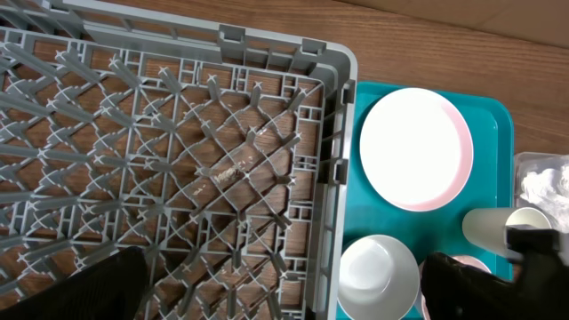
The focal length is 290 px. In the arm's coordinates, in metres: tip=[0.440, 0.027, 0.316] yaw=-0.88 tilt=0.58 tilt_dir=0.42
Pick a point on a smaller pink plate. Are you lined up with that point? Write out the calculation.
Smaller pink plate: pixel (415, 140)
Spot straight below the gripper: (245, 206)
Offset right in the picture ~ 0.261 m
Offset up in the picture ~ 0.102 m
Picture right, in the arm's axes = (cos(yaw), sin(yaw)) = (cos(-0.88), sin(-0.88)) = (0.637, -0.771)
Picture up, in the arm's axes = (-sin(yaw), cos(yaw)) = (0.771, 0.637)
Move = offset right * picture right + offset up * picture up = 0.261 * (0.637, -0.771) + 0.102 * (0.771, 0.637) = (0.245, -0.136) m
Goal = tip + move = (0.440, 0.027) + (0.245, -0.136) = (0.685, -0.109) m
Length of the move = sqrt(0.245**2 + (-0.136)**2) = 0.280 m
Lined up (within 0.02 m)? 0.280 >= 0.02, so no
